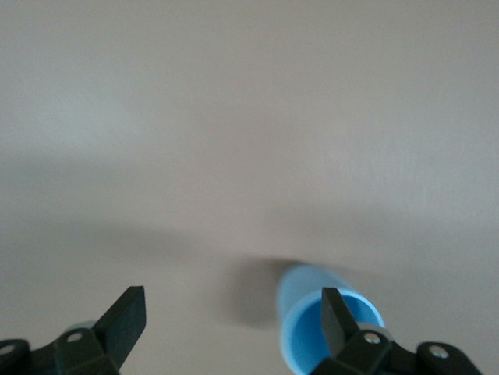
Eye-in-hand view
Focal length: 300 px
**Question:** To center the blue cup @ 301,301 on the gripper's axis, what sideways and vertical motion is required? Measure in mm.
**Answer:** right 48mm; down 30mm

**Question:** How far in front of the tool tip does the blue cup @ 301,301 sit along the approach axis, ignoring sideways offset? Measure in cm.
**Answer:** ~6.7cm

